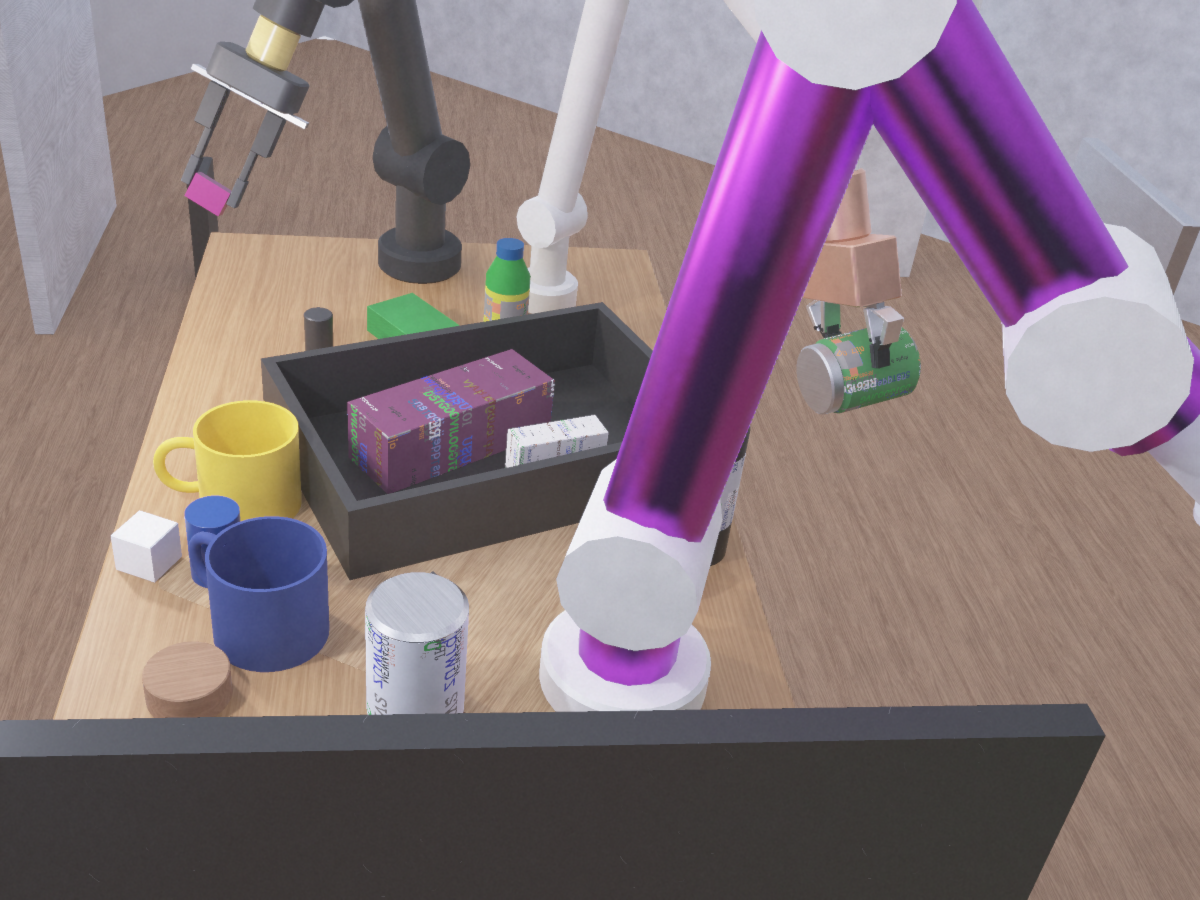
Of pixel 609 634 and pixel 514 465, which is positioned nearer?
pixel 609 634

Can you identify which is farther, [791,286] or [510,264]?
[510,264]

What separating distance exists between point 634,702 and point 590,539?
153 mm

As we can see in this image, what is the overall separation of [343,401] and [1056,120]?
10.382ft

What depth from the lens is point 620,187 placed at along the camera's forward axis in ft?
13.986

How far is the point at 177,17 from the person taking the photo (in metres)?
4.620

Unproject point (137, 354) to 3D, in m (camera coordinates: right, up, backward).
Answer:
(-1.149, 0.237, -3.092)

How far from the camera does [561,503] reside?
114.4cm

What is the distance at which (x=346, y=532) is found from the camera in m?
1.048

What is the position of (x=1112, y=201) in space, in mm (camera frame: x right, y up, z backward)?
(1335, 647, -3240)

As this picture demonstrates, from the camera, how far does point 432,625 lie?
87.8 cm

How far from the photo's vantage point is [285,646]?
0.965m

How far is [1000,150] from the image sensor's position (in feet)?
2.237

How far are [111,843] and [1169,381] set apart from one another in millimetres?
606

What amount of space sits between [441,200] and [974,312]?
2619 mm

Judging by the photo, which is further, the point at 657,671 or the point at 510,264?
the point at 510,264

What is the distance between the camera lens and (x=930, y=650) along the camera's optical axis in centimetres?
248.5
